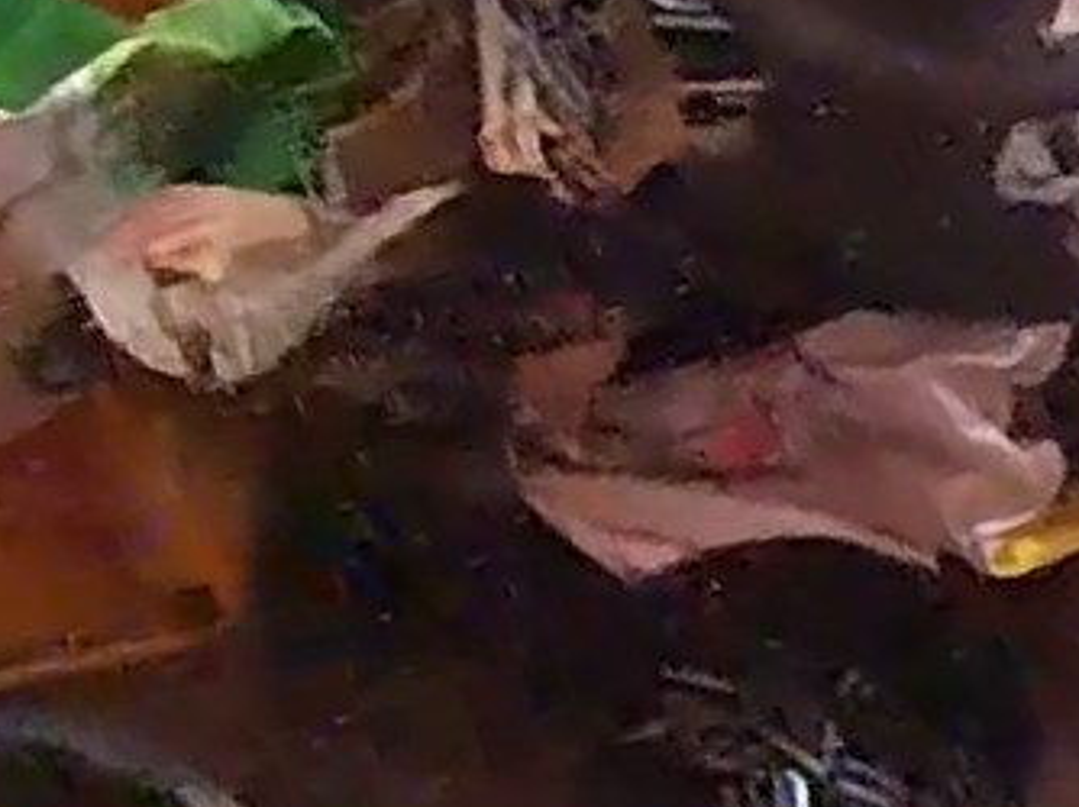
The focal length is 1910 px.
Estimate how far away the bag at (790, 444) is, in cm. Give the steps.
Edges: (510, 465), (1061, 448)
Physical size: about 30.6 cm
Apparent size = sqrt((1061 - 510)^2 + (465 - 448)^2) = 551 px
Depth = focal length * physical size / apparent size = 1910 * 30.6 / 551 = 106.1 cm
